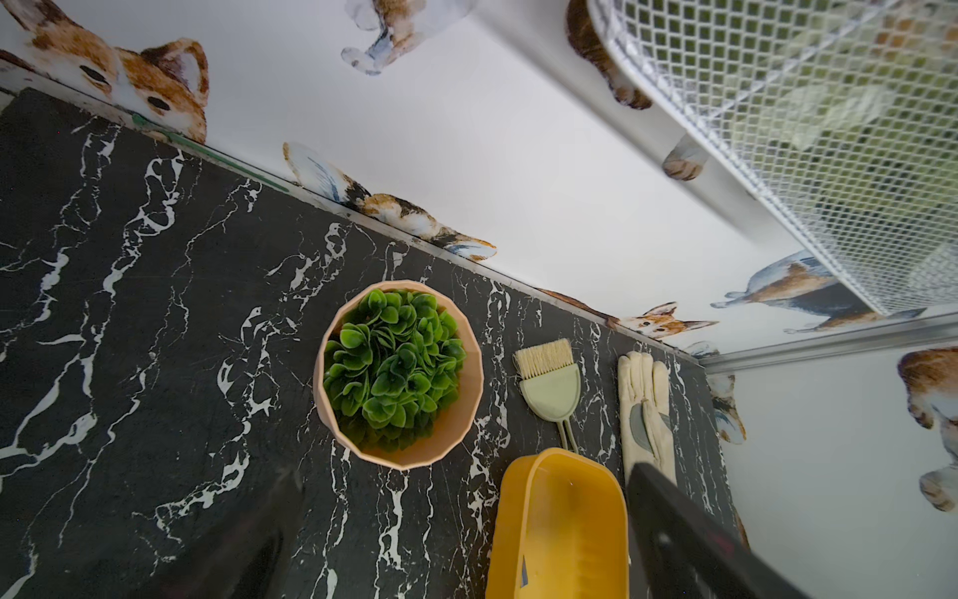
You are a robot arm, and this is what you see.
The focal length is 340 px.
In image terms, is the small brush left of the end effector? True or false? false
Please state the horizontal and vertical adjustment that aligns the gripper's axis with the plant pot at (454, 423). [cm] 1.3 left, 13.0 down
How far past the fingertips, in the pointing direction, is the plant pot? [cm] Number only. 14.2
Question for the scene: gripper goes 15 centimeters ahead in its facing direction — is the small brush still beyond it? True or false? true
